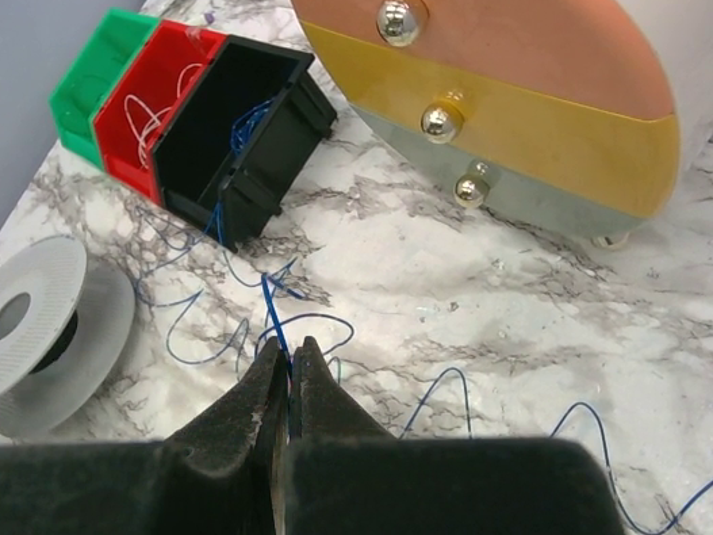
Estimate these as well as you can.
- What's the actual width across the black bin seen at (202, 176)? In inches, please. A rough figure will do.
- About 5in across.
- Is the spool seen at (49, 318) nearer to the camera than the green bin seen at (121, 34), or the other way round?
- It looks like the spool is nearer.
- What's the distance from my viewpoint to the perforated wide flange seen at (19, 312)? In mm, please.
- I'd say 527mm.
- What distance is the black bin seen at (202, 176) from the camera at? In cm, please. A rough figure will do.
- That's 56cm.
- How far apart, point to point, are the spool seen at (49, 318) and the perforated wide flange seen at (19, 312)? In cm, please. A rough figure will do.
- 7cm or so.
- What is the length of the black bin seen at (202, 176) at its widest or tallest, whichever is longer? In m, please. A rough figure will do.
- Approximately 0.19m.
